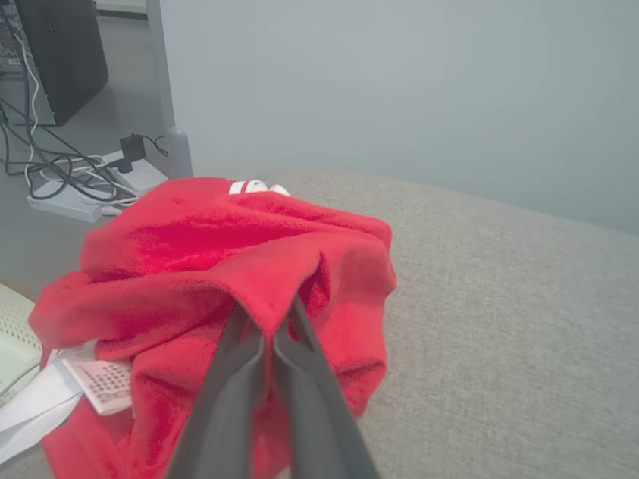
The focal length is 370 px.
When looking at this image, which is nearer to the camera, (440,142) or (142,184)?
(440,142)

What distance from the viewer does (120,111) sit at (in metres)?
1.400

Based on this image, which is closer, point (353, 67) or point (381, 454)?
point (381, 454)

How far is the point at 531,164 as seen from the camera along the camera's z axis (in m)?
0.568

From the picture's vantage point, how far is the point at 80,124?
4.213 ft

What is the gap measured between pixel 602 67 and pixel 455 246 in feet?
1.252

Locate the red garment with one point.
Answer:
(213, 259)

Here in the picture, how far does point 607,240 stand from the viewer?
1.029 ft

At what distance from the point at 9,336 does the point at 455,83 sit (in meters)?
0.789

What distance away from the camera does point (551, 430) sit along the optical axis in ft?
0.560

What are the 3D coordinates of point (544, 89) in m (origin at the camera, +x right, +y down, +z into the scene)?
(0.285, -0.190, 0.515)

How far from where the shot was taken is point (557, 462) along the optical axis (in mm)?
159

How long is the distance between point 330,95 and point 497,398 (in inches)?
19.84

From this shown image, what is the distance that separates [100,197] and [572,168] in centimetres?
99.8

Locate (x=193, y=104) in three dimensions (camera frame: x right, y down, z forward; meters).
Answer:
(-0.222, -0.239, 0.649)

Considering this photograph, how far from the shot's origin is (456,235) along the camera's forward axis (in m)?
0.294

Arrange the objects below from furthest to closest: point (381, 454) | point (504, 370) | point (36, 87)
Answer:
point (36, 87)
point (504, 370)
point (381, 454)

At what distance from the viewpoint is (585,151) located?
54.1 centimetres

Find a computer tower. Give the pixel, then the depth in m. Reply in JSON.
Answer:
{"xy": [39, 40], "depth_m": 1.022}
